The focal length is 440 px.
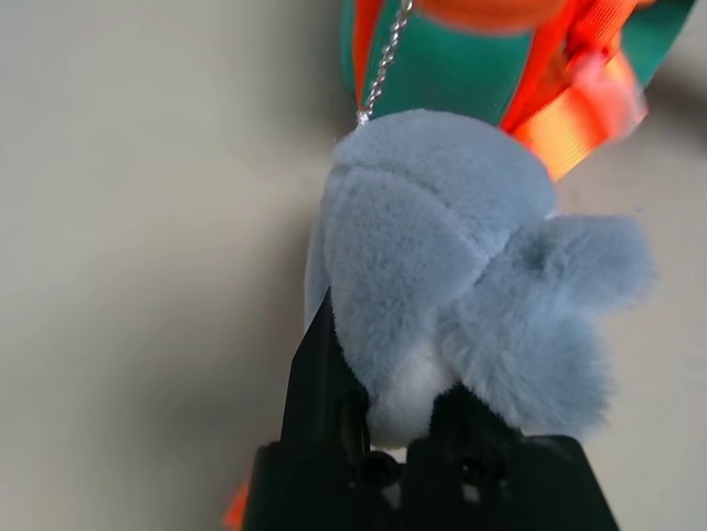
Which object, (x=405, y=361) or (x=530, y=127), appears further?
(x=530, y=127)

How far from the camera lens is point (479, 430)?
7.1 cm

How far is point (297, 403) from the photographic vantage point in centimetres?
8.1

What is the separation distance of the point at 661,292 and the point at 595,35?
12.8 cm

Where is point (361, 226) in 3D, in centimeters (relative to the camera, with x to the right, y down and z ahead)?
(0.2, -0.9, 9.4)

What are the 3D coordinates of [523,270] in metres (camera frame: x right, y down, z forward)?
(0.032, 0.001, 0.083)

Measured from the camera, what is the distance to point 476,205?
0.295 ft

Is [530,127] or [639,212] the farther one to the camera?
[639,212]

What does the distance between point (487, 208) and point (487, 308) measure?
2.2 centimetres

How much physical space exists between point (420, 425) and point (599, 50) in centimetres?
16.9

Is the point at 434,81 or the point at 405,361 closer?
the point at 405,361

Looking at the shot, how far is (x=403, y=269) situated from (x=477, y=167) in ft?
0.098

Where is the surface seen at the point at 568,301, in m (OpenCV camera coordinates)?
(0.039, 0.006, 0.080)

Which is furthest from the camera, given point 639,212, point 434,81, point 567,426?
point 639,212

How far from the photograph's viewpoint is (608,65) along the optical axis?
17.4 cm

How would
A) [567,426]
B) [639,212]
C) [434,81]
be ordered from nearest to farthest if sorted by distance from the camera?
[567,426] < [434,81] < [639,212]

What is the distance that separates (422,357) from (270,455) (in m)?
0.033

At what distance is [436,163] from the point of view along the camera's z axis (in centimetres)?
9.7

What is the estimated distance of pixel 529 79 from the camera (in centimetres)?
15.3

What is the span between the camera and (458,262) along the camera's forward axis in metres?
0.085

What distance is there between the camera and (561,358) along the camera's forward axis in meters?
0.076

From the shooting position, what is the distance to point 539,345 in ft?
0.252

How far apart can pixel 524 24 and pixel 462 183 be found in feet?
0.272
